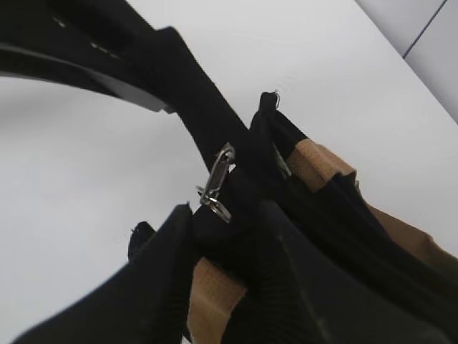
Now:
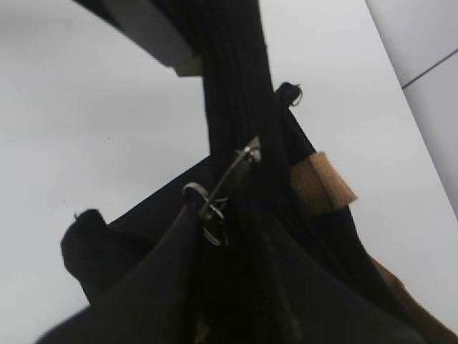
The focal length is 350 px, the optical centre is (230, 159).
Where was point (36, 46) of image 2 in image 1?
[77, 114]
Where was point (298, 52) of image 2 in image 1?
[295, 54]
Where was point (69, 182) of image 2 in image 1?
[128, 216]
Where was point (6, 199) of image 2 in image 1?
[83, 242]
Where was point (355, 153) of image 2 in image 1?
[370, 129]
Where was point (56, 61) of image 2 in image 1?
[96, 122]
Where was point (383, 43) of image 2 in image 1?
[374, 21]
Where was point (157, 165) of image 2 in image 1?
[194, 185]
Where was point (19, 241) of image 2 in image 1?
[101, 273]
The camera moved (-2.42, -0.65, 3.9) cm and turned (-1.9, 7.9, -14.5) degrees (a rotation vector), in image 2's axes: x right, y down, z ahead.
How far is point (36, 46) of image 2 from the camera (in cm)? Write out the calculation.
Match in image 1: (77, 114)
Lens distortion: small
Corrected for the turn = (77, 114) rotated by (1.9, -7.9, 14.5) degrees = (34, 52)
Shift in y = 52 − 46 = 6 px, too small to triangulate
Depth ≈ 31.9 cm
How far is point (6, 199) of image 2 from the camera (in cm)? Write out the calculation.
Match in image 1: (83, 242)
Lens distortion: small
Corrected for the turn = (83, 242) rotated by (1.9, -7.9, 14.5) degrees = (8, 187)
Shift in y = 187 − 199 = -12 px
Pixels from centre = 187 − 159 = 28 px
Depth = (focal length × move down − pixels from centre × move ahead) ÷ shift = (350 × (-0.65) − 28 × 3.9) ÷ (-12) = (-227.5 − 109.2) ÷ (-12) = -336.7 ÷ (-12) = 28.1 cm
